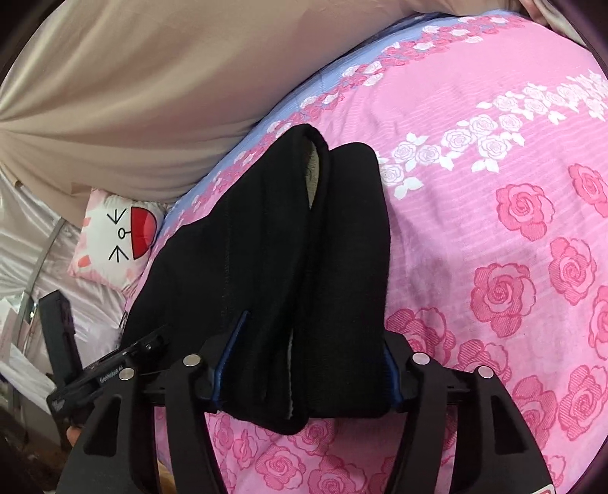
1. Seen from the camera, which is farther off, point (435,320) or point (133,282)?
Point (133,282).
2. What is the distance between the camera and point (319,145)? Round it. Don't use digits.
Sixteen centimetres.
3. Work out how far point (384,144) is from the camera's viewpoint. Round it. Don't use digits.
Seventeen centimetres.
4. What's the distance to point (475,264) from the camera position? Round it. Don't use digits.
Nine centimetres.
